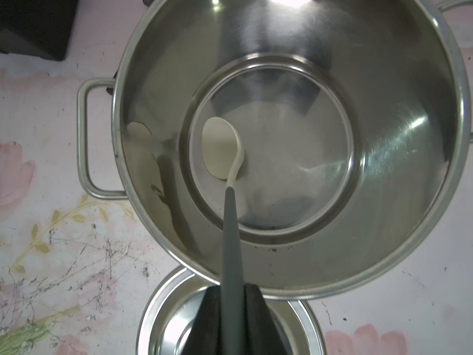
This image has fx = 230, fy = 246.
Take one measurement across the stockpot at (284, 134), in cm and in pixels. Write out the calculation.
Real size ≈ 25.9 cm
Edges: (112, 134), (469, 134)
Size in pixels = 469 − 112 = 357 px
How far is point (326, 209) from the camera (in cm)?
31.2
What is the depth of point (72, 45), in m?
0.401
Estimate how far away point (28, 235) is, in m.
0.376
